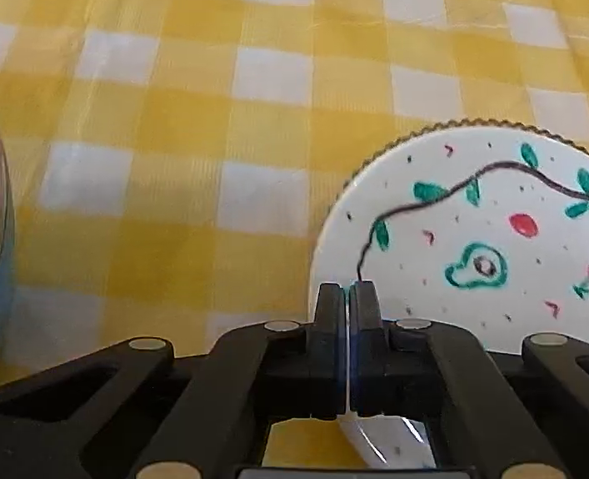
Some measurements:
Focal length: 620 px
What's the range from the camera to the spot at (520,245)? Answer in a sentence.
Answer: The z-distance from the camera to the spot at (520,245) is 19.4 centimetres.
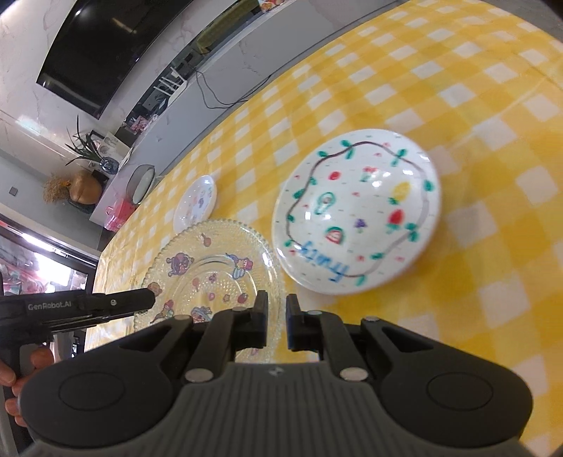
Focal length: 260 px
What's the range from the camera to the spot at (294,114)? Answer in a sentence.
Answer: The z-distance from the camera to the spot at (294,114) is 31.3 centimetres.
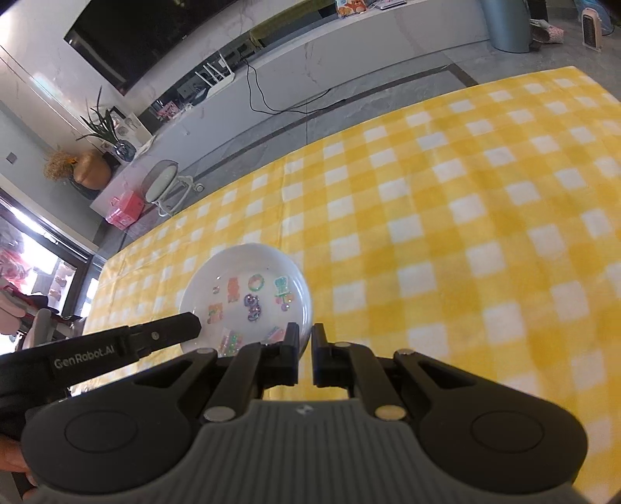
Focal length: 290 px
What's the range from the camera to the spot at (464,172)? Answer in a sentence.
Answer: The z-distance from the camera to the spot at (464,172) is 25.7 centimetres.
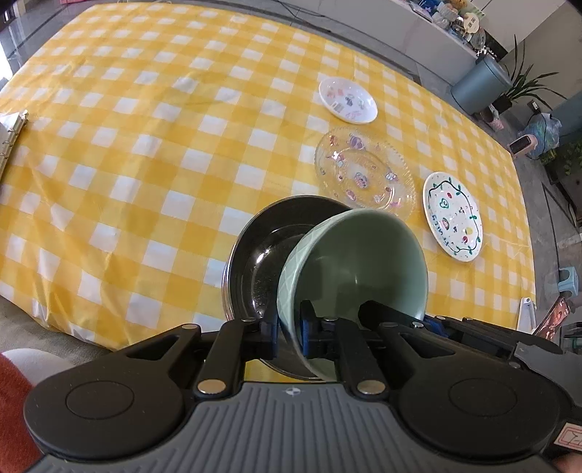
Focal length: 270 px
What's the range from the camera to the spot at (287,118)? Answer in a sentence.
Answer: The z-distance from the camera to the spot at (287,118) is 32.3 centimetres.
